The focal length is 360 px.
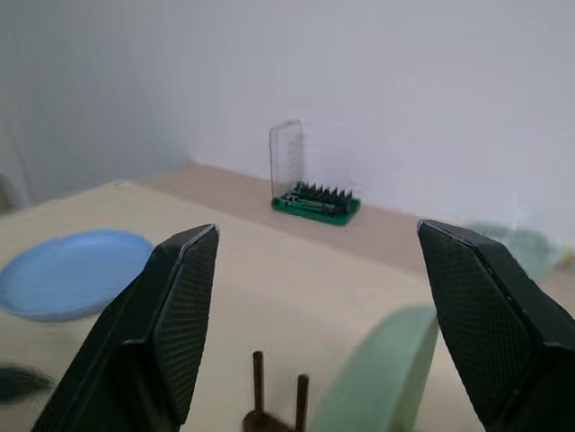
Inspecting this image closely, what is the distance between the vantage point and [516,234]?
21.38 inches

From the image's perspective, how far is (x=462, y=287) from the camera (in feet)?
0.256

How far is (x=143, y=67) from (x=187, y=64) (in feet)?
0.473

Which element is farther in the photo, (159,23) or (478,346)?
(159,23)

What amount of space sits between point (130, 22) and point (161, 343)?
985 millimetres

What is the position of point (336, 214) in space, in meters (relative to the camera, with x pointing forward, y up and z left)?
(0.661, 0.002, -0.097)

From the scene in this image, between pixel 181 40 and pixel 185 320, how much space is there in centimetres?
86.9

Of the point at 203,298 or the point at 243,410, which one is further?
the point at 243,410

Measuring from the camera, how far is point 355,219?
672 mm

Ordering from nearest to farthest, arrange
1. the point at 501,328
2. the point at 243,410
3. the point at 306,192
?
1. the point at 501,328
2. the point at 243,410
3. the point at 306,192

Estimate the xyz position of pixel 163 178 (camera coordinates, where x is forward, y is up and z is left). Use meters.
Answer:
(0.866, 0.090, 0.292)

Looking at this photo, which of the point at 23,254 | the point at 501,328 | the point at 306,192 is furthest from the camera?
the point at 306,192

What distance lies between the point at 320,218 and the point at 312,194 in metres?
0.082

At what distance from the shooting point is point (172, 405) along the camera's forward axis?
0.215 feet

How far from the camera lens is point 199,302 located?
81mm

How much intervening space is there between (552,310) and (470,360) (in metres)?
0.021

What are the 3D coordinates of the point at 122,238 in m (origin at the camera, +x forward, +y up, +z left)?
(0.545, -0.034, 0.247)

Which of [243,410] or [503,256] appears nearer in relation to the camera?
[503,256]

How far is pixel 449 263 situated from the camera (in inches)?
3.31

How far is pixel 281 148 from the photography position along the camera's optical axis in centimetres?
72.4

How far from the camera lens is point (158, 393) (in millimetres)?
62

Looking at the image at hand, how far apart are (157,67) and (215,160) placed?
0.263 meters

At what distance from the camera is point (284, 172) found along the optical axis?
75.2 cm
